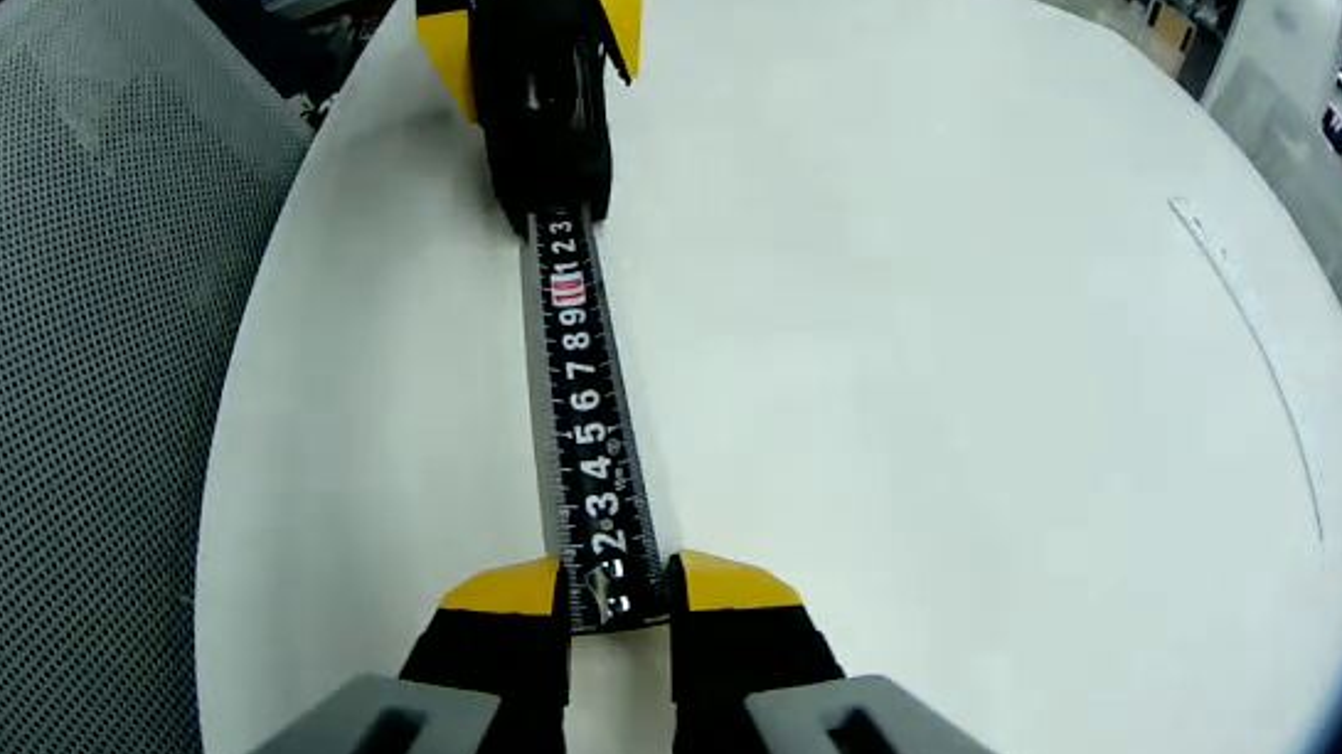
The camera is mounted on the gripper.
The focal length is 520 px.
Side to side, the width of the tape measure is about 24 mm.
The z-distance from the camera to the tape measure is 127 mm.
